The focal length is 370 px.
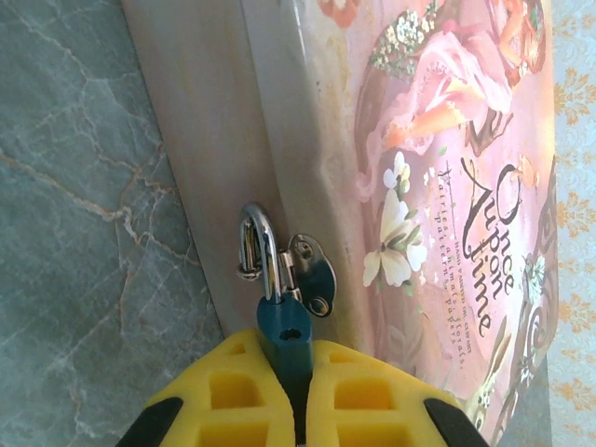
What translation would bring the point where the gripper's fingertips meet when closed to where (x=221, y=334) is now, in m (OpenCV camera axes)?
(-0.036, 0.016, 0.069)

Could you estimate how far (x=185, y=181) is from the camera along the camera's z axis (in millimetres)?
134

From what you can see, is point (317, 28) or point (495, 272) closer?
point (317, 28)

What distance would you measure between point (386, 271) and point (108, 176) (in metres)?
0.100

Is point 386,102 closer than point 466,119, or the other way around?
point 386,102

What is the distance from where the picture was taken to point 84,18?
4.70 inches

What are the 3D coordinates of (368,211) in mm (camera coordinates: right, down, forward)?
(17, -2, 91)

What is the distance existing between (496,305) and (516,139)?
0.072m

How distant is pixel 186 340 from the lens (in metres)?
0.151

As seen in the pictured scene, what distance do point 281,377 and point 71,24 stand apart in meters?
0.127

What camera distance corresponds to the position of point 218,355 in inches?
3.11

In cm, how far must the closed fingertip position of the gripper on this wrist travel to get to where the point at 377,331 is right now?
2.1

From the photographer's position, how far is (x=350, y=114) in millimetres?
84

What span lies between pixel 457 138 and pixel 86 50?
5.02 inches

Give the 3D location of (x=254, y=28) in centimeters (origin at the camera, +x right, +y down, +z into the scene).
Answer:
(-1.0, -4.3, 8.0)

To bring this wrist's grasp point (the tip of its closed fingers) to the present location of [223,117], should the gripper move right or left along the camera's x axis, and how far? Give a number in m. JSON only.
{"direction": "left", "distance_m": 0.022}

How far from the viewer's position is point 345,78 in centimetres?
8.2

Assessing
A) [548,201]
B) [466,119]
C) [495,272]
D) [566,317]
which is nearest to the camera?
[466,119]

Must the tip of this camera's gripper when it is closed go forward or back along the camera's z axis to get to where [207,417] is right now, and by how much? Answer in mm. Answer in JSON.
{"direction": "back", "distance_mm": 34}

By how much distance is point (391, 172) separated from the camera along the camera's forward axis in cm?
9.6

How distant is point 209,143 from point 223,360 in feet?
0.212

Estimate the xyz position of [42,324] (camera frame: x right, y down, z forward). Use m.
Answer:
(-0.084, 0.034, 0.117)

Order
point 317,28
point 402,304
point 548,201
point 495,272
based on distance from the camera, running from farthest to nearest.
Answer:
point 548,201 > point 495,272 > point 402,304 > point 317,28

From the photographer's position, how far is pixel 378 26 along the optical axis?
3.47 inches

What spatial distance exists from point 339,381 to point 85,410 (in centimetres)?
10.7

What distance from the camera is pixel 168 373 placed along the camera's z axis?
0.147 meters
